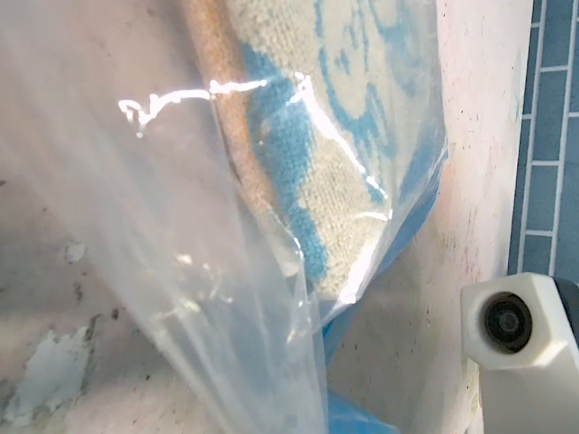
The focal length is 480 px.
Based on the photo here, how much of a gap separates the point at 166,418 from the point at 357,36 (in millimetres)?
117

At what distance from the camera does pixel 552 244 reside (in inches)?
24.58

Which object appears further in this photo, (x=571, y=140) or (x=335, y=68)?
(x=571, y=140)

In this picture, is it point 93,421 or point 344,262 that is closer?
point 93,421

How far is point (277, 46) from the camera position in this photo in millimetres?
119

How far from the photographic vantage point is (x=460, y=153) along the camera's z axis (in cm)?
36.2

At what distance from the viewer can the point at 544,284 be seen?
0.158m

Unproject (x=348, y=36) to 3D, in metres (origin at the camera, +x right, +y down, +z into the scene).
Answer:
(0.018, -0.050, 0.144)

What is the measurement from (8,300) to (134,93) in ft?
0.157

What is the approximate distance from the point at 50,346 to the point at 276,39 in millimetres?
81

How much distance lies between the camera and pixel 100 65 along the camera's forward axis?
0.107 m

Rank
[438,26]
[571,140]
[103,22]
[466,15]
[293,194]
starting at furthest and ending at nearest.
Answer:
[571,140], [466,15], [438,26], [293,194], [103,22]

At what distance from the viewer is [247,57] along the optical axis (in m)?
0.119

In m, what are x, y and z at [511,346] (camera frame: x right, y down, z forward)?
(0.077, 0.042, 0.160)

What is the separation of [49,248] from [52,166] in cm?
1.6

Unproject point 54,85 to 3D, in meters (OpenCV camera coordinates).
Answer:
(-0.046, -0.024, 0.100)

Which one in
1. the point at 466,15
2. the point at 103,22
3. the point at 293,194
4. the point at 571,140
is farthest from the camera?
the point at 571,140

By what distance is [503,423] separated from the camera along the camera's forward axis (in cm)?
16.2

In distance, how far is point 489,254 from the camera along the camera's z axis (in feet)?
1.606

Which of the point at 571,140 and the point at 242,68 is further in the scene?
the point at 571,140

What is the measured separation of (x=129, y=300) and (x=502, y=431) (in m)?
0.131

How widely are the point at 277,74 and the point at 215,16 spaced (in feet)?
0.062

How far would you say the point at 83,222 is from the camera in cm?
10.8
